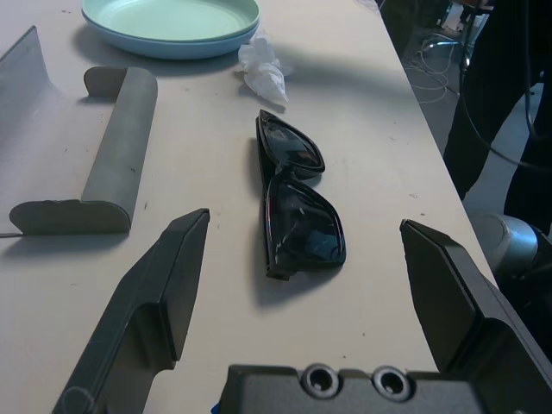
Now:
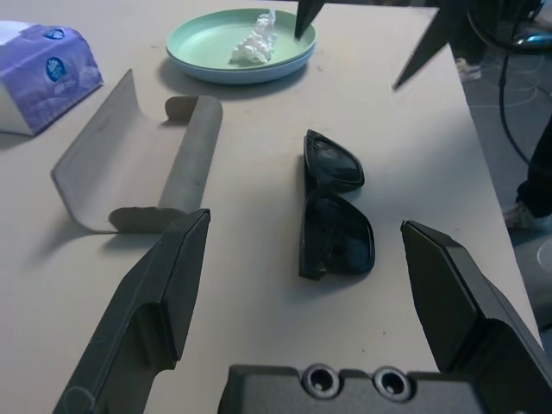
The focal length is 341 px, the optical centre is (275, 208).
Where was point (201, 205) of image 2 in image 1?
[139, 196]
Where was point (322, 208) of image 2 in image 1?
[285, 196]
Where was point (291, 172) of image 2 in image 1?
[244, 157]
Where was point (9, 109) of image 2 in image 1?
out of view
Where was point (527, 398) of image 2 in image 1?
on the gripper
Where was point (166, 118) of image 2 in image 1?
[85, 94]
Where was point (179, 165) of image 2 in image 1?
[108, 147]
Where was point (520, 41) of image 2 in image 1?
[431, 45]
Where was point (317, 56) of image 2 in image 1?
[260, 35]
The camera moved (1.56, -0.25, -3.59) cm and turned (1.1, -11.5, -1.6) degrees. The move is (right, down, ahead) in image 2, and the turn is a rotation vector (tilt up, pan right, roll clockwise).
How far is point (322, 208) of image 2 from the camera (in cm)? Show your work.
Match in image 1: (285, 196)
Lens distortion: small
Corrected for the turn = (285, 196) rotated by (-1.1, 11.5, 1.6) degrees = (355, 204)
Shift in x = 355 − 322 = 33 px
Pixels from centre = 355 − 275 = 80 px
Depth = (focal length × move right − pixels from centre × move ahead) / shift = (341 × 1.56 − 80 × (-3.59)) / 33 = (531.96 − (-287.2)) / 33 = 819.16 / 33 = 24.8 cm
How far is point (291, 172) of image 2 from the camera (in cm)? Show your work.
Match in image 1: (244, 157)
Lens distortion: small
Corrected for the turn = (244, 157) rotated by (-1.1, 11.5, 1.6) degrees = (314, 164)
Shift in x = 314 − 291 = 23 px
Pixels from centre = 314 − 275 = 39 px
Depth = (focal length × move right − pixels from centre × move ahead) / shift = (341 × 1.56 − 39 × (-3.59)) / 23 = (531.96 − (-140.01)) / 23 = 671.97 / 23 = 29.2 cm
